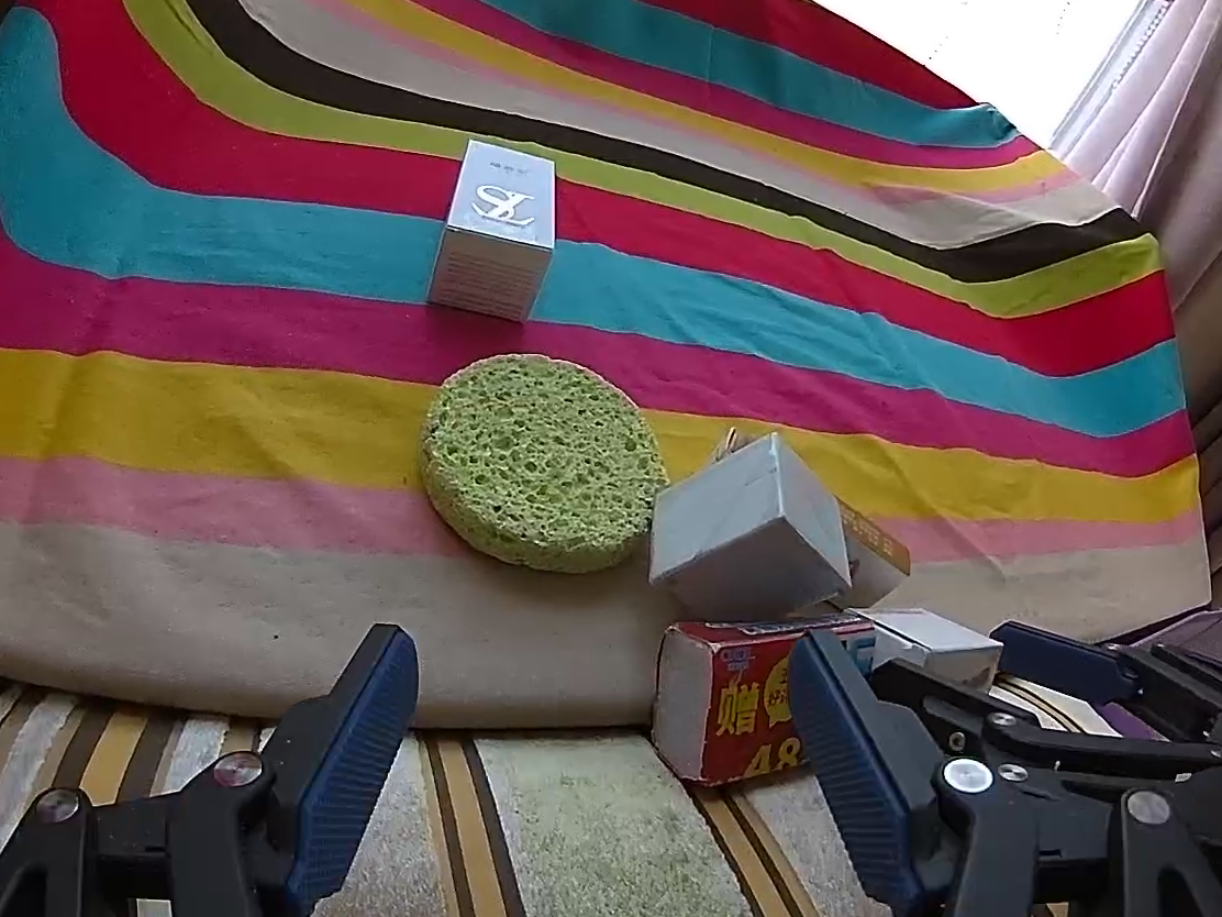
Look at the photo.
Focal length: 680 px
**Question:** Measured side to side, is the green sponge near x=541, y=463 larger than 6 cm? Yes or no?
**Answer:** yes

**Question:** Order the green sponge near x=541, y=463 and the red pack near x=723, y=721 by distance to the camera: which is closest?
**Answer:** the red pack

